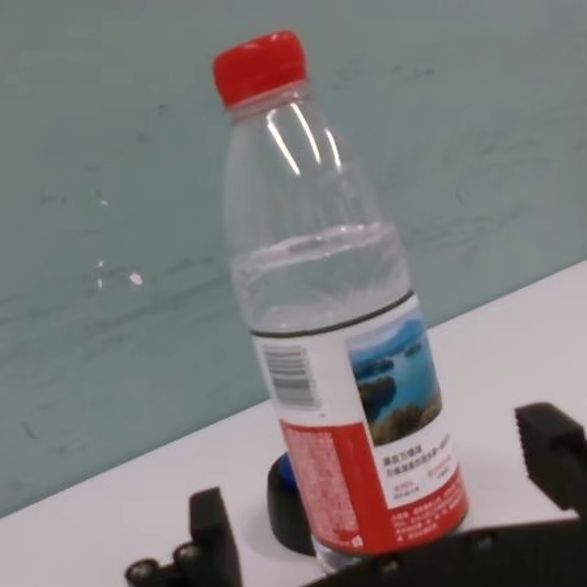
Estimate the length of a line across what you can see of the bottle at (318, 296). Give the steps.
Actual span ≈ 6.2 cm
Opposite edges: (245, 320), (407, 269)
Apparent span = √((407 - 245)² + (320 - 269)²) = 170 px
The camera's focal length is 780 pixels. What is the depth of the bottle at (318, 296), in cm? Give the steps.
Distance = focal length × actual span / apparent span = 780 × 6.2 / 170 = 28.4 cm
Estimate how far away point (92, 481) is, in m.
0.557
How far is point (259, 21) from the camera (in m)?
0.581
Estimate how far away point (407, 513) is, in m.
0.288
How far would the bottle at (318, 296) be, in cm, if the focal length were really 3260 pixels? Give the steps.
Distance = focal length × actual span / apparent span = 3260 × 6.2 / 170 = 118.9 cm
